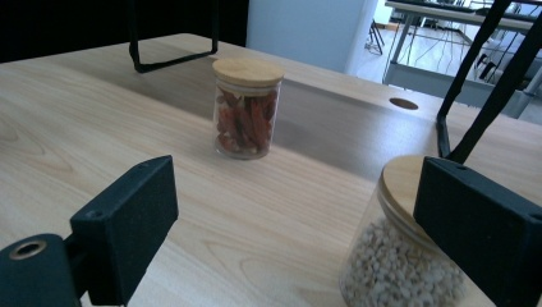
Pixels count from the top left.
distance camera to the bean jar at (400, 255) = 10.2 cm
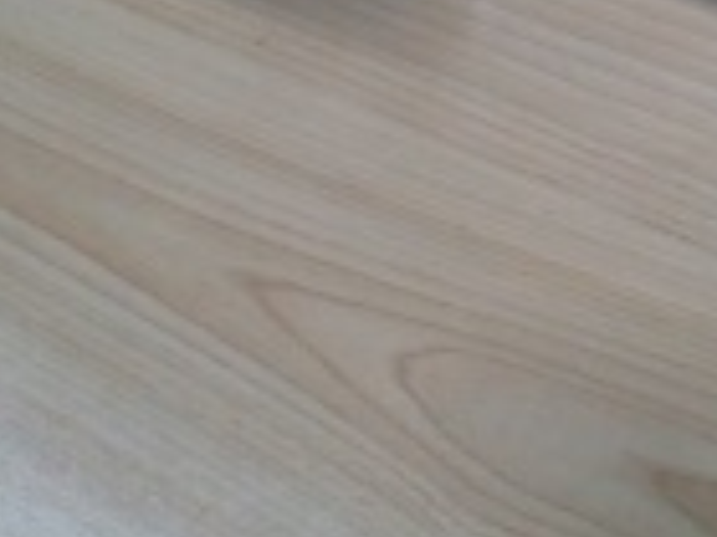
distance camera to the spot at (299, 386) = 13.5 cm
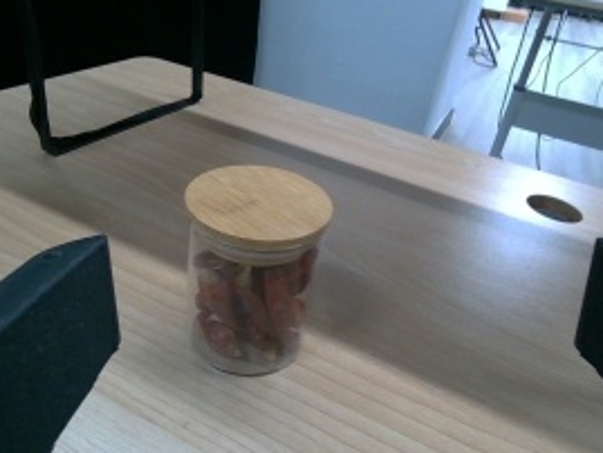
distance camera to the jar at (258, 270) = 16.1 cm
